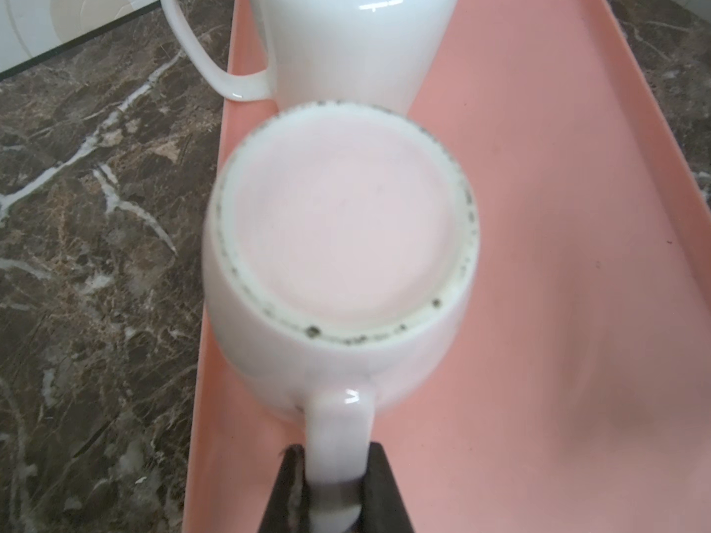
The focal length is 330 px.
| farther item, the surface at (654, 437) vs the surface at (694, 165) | surface at (694, 165) |
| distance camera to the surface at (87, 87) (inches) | 7.8 |
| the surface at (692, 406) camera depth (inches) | 6.6 |
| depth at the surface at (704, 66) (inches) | 10.6 |
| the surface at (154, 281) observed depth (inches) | 6.3 |
